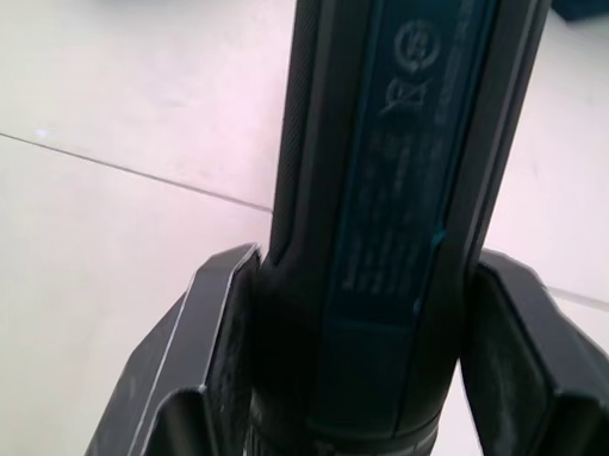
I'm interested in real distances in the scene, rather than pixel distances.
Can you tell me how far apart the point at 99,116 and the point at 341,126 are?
0.887 ft

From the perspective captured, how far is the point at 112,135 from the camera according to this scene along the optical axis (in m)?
0.283

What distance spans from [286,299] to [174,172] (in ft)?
0.683

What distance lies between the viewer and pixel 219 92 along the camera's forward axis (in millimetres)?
291

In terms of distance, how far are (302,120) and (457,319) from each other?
0.040 meters

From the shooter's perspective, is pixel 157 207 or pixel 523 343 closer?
pixel 523 343

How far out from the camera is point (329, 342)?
0.071 m

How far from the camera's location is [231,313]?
0.220ft

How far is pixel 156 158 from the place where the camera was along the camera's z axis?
0.885 feet

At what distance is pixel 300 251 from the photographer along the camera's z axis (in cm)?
6.9

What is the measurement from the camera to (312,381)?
0.074 metres

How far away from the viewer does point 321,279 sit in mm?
68

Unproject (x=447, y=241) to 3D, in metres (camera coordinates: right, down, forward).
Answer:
(0.021, 0.002, 0.067)

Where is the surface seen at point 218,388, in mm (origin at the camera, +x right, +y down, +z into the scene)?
(-11, 21, 60)

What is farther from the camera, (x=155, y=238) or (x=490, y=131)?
(x=155, y=238)

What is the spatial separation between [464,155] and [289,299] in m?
0.033

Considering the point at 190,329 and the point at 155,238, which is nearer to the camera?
the point at 190,329

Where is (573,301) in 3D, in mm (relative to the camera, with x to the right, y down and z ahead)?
(118, 32, 199)

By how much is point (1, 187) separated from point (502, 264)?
0.288 metres

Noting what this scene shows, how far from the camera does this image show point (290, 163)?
0.226ft

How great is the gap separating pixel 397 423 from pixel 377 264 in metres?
0.030
